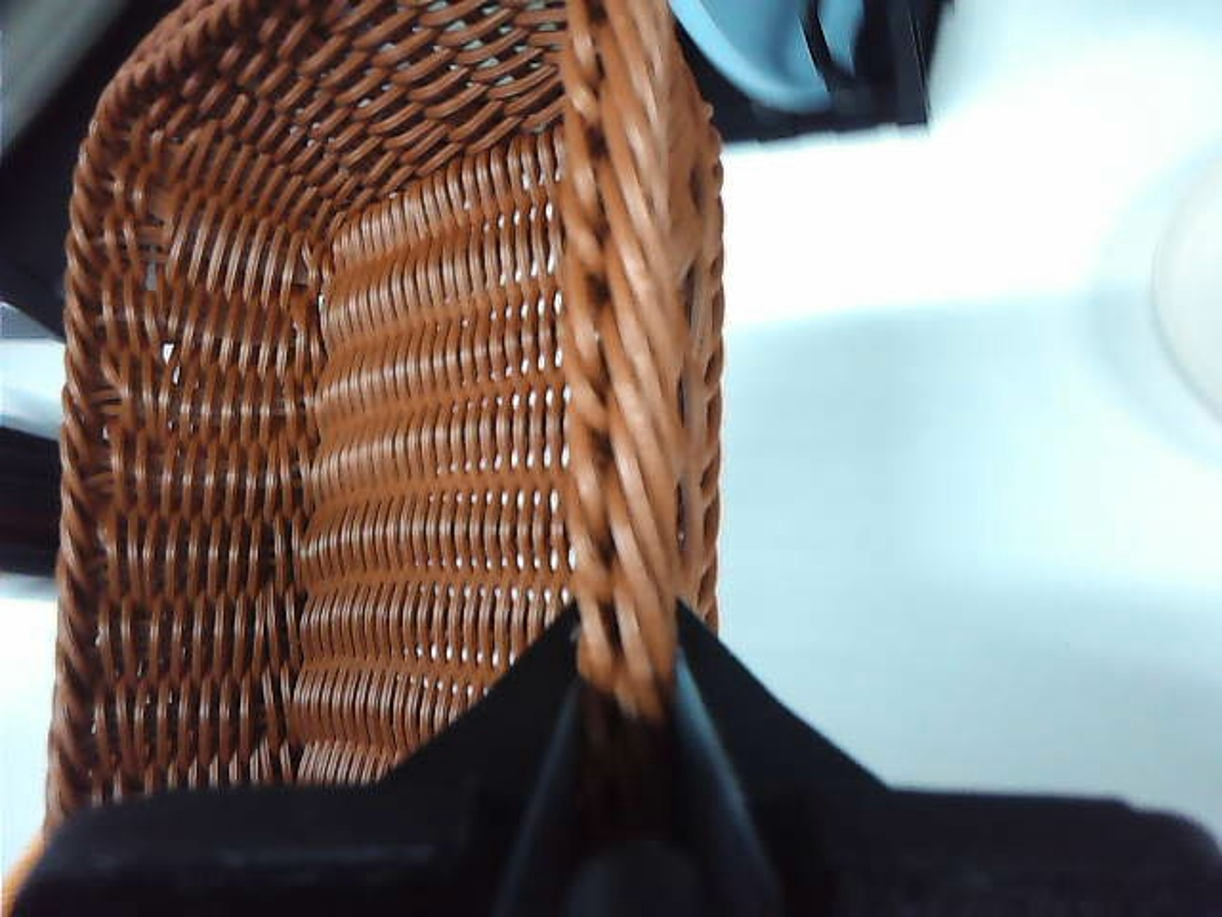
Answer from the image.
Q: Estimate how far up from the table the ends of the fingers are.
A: 239 millimeters.
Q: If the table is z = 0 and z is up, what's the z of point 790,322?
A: 0 millimeters.
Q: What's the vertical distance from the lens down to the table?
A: 349 millimeters.
